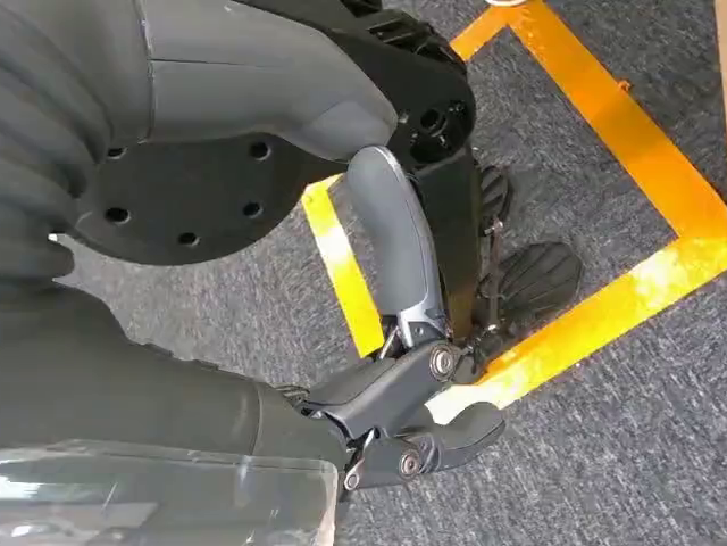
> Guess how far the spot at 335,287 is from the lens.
around 35.7 in
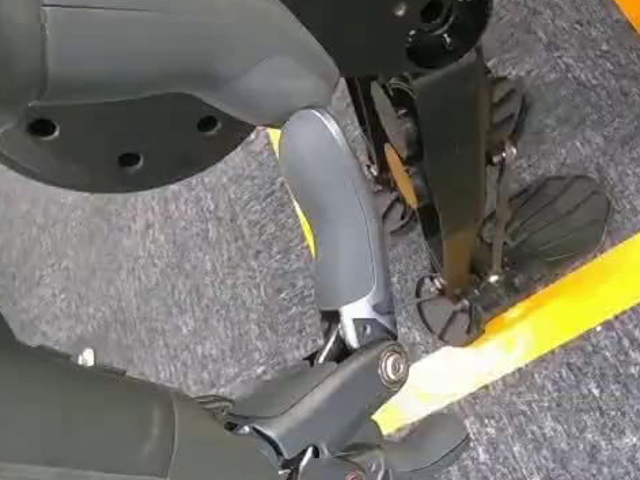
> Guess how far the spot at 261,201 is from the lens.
around 38.1 in
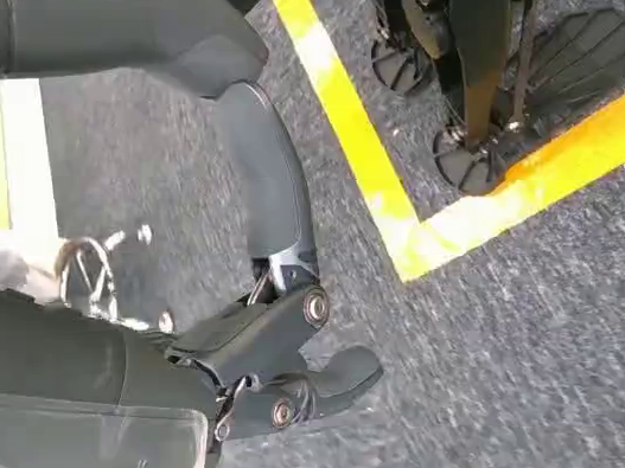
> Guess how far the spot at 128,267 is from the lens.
around 46.7 in
